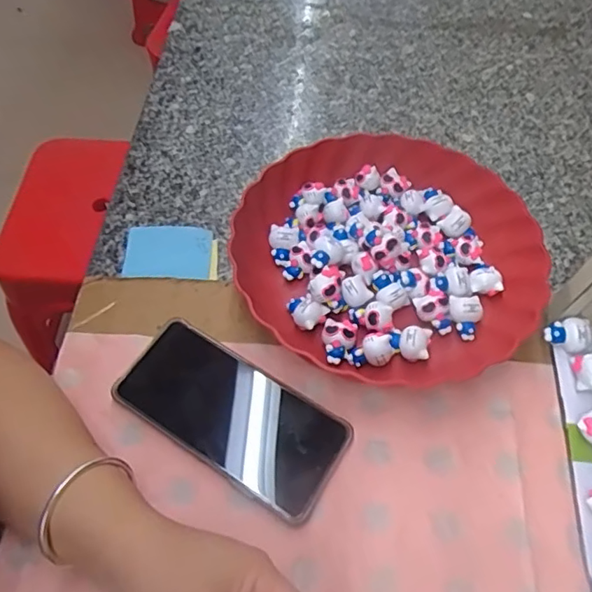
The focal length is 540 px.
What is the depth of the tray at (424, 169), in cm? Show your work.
Edge pixels: (228, 258), (550, 258)
Actual size across the view: about 27.3 cm
Apparent size = 550 - 228 = 322 px
Depth = focal length * actual size / apparent size = 540 * 27.3 / 322 = 45.8 cm
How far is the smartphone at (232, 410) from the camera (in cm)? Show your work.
Edge pixels: (145, 349), (328, 480)
Actual size across the view: about 16.5 cm
Apparent size = sqrt((328 - 145)^2 + (480 - 349)^2) = 225 px
Depth = focal length * actual size / apparent size = 540 * 16.5 / 225 = 39.6 cm
